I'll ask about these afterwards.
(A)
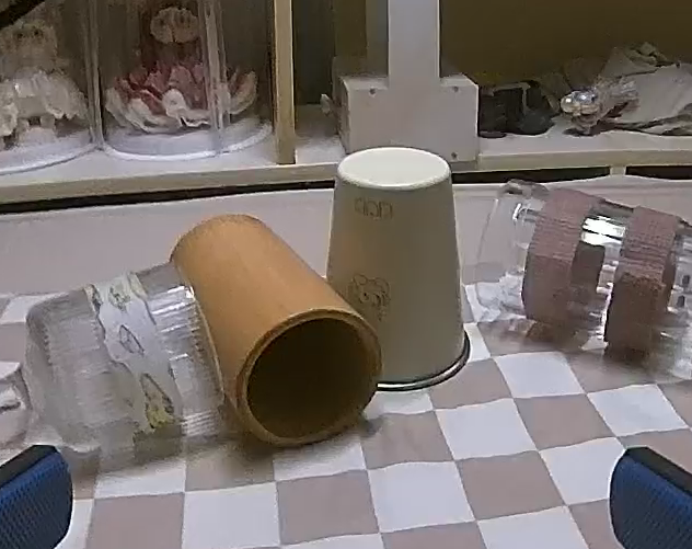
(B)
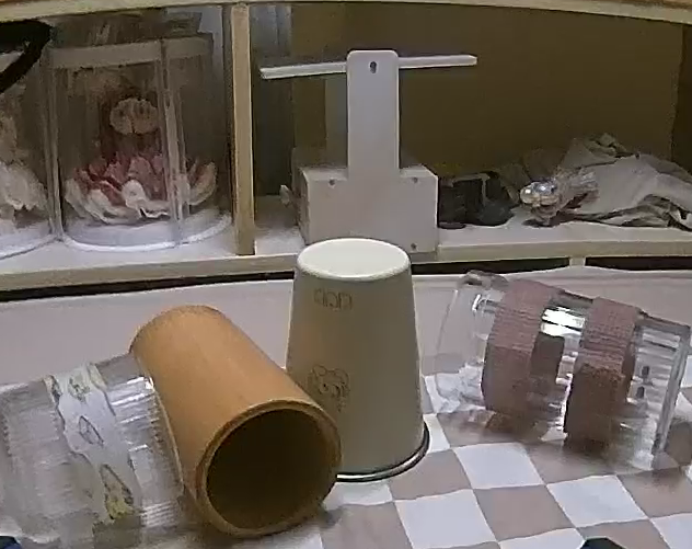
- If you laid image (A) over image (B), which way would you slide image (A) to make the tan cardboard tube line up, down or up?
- down
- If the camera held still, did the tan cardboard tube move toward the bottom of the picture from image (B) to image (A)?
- no
